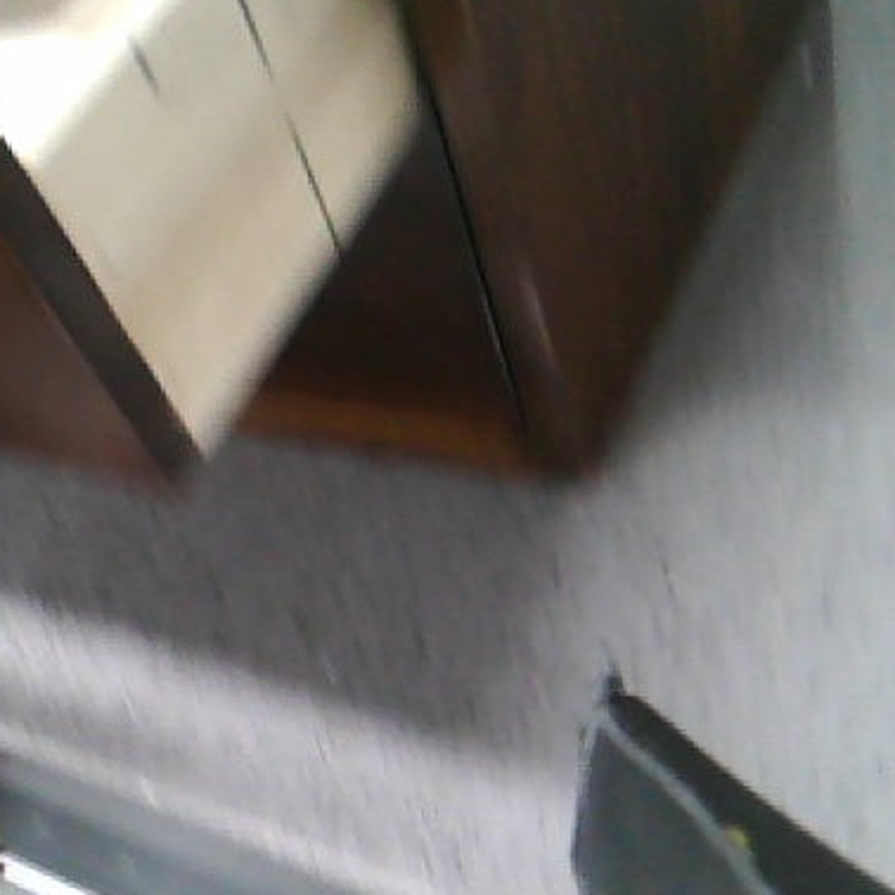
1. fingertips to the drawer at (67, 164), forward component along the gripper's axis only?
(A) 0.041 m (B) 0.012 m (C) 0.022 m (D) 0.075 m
D
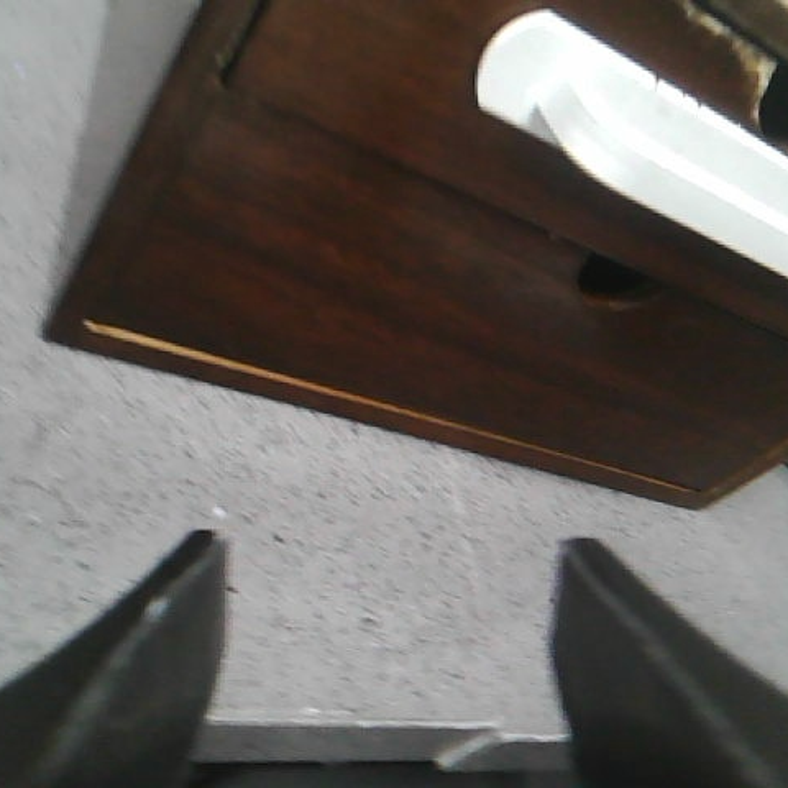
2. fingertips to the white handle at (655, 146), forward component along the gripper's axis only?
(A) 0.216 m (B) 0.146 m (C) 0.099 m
B
